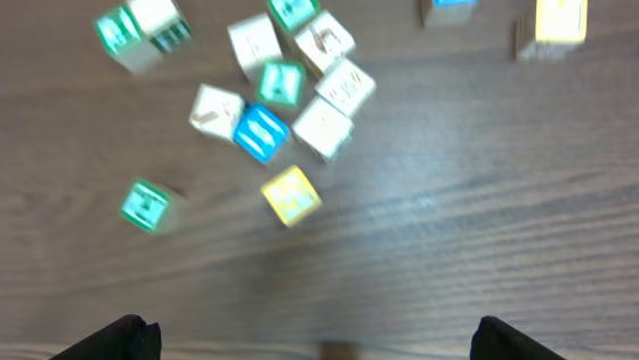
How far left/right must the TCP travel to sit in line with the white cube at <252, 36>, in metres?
left 0.03 m
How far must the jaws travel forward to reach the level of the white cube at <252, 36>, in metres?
around 0.21 m
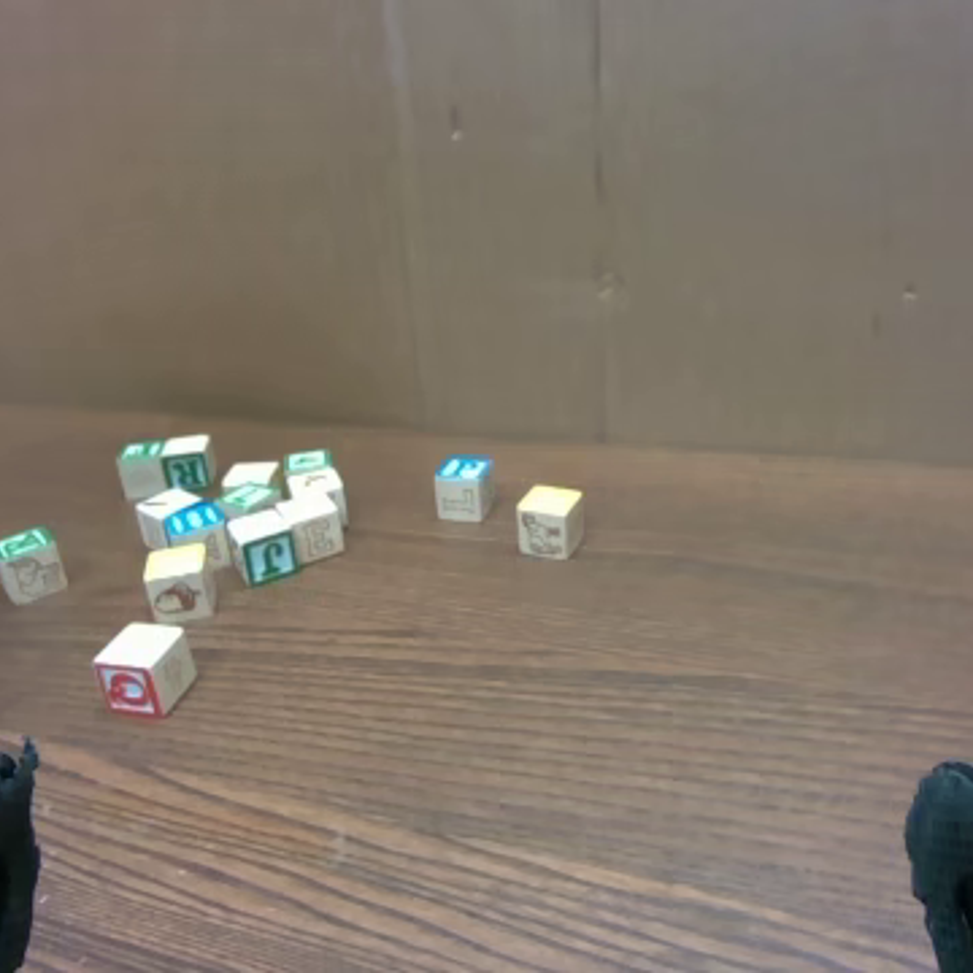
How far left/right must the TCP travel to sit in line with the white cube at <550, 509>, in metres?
right 0.03 m
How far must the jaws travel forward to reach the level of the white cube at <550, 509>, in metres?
around 0.37 m
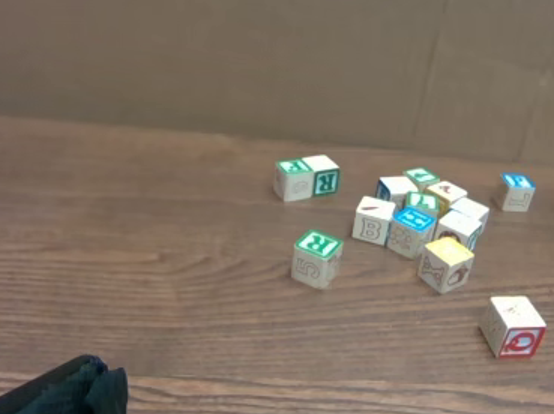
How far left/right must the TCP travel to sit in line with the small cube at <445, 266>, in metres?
right 0.08 m
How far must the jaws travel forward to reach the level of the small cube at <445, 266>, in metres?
around 0.25 m
